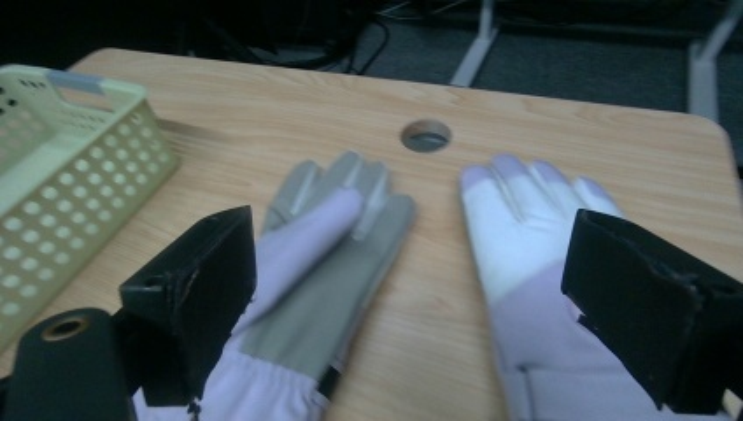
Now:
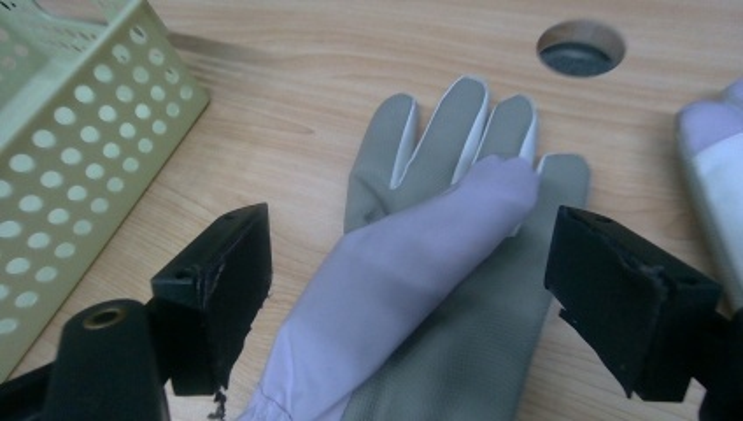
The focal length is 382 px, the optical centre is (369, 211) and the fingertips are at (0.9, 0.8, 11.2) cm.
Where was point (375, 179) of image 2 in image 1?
[283, 209]
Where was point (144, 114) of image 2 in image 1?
[133, 169]
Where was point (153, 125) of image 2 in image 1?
[137, 177]
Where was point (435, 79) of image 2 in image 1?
[335, 153]
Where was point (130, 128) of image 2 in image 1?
[122, 178]
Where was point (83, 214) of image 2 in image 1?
[79, 234]
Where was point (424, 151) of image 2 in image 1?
[317, 193]
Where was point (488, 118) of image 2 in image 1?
[358, 174]
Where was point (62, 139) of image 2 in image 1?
[77, 180]
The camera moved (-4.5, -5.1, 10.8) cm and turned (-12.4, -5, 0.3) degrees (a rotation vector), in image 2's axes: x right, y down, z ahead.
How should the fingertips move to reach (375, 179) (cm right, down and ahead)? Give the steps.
Match in image 1: (283, 209)
Lens distortion: small
Corrected for the turn = (283, 209) rotated by (12.4, 5, -0.3) degrees = (316, 126)
Shift in x = 316 - 375 = -59 px
Pixels from centre = 316 - 369 = -53 px
Depth = (focal length * move right - pixels from centre * move ahead) / shift = (382 * (-4.5) - (-53) * 10.8) / (-59) = (-1719 - (-572.4)) / (-59) = -1146.6 / (-59) = 19.4 cm
Right of the camera = (x - centre x) * depth / focal length = (375 - 369) * 19.4 / 382 = 0.3 cm
Down from the camera = (y - centre y) * depth / focal length = (179 - 211) * 19.4 / 382 = -1.6 cm
From the fingertips = (right, down, depth) - fingertips = (0.3, -1.6, 19.4) - (0.9, 0.8, 11.2) = (-0.6, -2.4, 8.2) cm
If I closed now, would that point be between the fingertips? no
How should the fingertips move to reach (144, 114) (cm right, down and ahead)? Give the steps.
Match in image 1: (133, 169)
Lens distortion: small
Corrected for the turn = (133, 169) rotated by (12.4, 5, -0.3) degrees = (167, 87)
Shift in y = 87 - 114 = -27 px
Pixels from centre = 87 - 211 = -124 px
Depth = (focal length * move down - pixels from centre * move ahead) / shift = (382 * (-5.1) - (-124) * 10.8) / (-27) = (-1948.2 - (-1339.2)) / (-27) = -609 / (-27) = 22.6 cm
Right of the camera ≈ -13.5 cm
Down from the camera ≈ -5.8 cm
From the fingertips = (right, down, depth) - fingertips = (-13.5, -5.8, 22.6) - (0.9, 0.8, 11.2) = (-14.4, -6.6, 11.4) cm
If I closed now, would that point be between the fingertips? no
